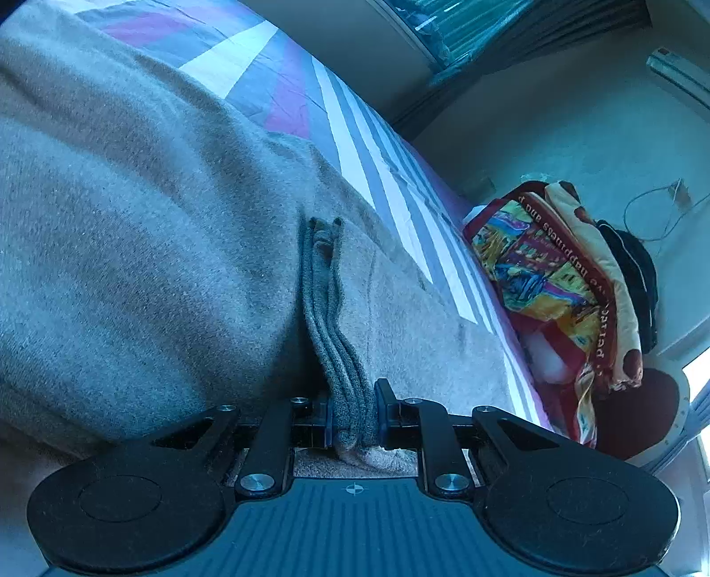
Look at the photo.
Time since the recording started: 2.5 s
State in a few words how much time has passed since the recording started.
2.5 seconds
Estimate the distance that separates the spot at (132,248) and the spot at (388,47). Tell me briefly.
It's about 1.994 metres.
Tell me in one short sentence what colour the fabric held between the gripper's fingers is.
The fabric is grey.
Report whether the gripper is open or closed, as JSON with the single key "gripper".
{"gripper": "closed"}
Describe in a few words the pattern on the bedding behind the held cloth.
Stripes in white, blue and purple
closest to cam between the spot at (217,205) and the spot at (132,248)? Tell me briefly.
The spot at (132,248), by the look of it.
